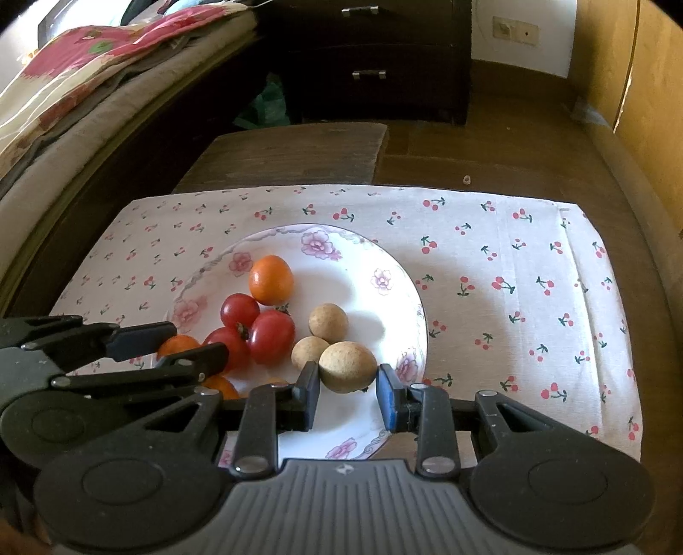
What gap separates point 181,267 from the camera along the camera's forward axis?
28.3 centimetres

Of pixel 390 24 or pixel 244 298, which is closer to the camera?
pixel 244 298

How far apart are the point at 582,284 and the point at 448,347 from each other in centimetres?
12.8

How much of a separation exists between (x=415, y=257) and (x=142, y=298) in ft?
0.844

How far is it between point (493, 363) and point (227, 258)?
0.209m

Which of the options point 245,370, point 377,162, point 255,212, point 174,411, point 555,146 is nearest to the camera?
point 174,411

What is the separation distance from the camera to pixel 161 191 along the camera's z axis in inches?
18.60

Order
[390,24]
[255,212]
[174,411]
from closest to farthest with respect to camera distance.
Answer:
[174,411]
[255,212]
[390,24]

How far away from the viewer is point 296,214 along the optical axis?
28.6cm

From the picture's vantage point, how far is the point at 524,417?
7.0 centimetres

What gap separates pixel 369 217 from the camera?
0.891 ft

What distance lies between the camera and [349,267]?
0.747ft

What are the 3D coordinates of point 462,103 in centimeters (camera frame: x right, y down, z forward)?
(33.4, -55.0, 74.0)

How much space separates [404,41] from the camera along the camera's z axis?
24.29 inches

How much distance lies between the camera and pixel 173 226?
32.0 cm

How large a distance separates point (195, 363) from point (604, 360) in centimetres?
26.3

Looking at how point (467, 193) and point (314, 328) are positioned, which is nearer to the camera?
point (314, 328)

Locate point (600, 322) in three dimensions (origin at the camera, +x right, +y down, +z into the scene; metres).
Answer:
(0.194, 0.020, 0.183)

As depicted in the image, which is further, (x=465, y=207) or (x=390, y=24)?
(x=390, y=24)

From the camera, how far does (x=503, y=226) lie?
243 mm

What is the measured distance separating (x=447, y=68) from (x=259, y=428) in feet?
3.009

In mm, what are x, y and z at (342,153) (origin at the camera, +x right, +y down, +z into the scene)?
(-2, -172, 356)

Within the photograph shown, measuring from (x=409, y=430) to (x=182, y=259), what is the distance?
0.279m
